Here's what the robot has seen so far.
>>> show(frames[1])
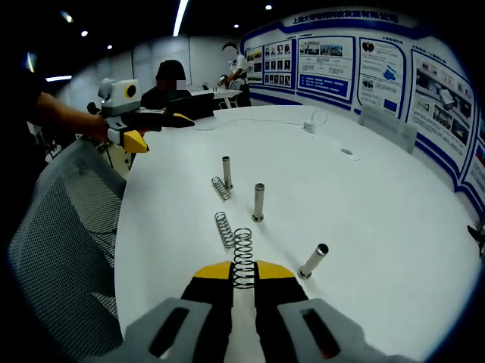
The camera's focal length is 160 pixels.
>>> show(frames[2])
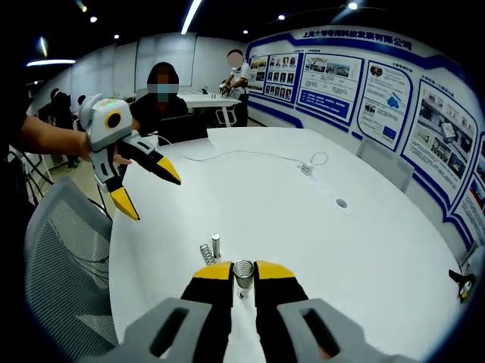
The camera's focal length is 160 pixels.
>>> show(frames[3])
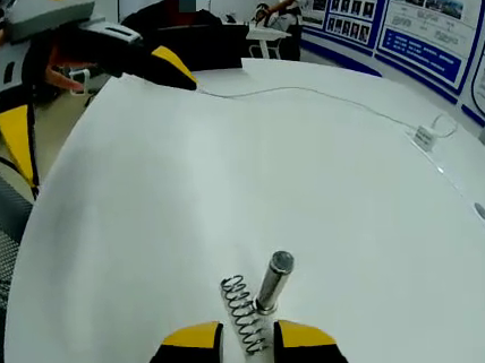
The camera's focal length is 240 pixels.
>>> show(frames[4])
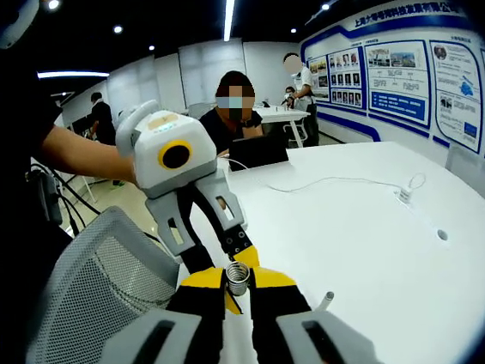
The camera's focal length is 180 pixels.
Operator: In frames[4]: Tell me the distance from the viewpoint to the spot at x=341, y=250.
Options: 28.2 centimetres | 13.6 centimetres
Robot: 28.2 centimetres
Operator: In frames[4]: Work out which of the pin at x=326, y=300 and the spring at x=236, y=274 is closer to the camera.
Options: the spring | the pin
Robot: the spring
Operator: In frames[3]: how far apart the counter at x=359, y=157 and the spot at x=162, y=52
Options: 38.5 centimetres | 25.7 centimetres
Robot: 25.7 centimetres
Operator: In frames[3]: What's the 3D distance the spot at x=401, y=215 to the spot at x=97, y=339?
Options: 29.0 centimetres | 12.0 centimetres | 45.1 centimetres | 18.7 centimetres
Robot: 29.0 centimetres
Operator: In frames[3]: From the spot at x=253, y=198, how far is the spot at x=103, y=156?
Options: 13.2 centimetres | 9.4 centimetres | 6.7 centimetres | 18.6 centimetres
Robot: 18.6 centimetres
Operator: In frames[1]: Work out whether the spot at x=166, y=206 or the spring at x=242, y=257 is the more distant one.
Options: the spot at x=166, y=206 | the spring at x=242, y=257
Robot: the spot at x=166, y=206
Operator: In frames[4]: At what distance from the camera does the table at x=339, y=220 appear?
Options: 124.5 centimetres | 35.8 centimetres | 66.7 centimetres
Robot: 35.8 centimetres
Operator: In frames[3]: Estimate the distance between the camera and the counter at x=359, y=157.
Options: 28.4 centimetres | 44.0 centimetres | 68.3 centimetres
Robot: 28.4 centimetres
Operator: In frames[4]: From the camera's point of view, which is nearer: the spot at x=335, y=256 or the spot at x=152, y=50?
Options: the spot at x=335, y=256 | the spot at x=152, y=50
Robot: the spot at x=335, y=256
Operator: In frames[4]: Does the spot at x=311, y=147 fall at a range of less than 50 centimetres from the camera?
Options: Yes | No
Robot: No
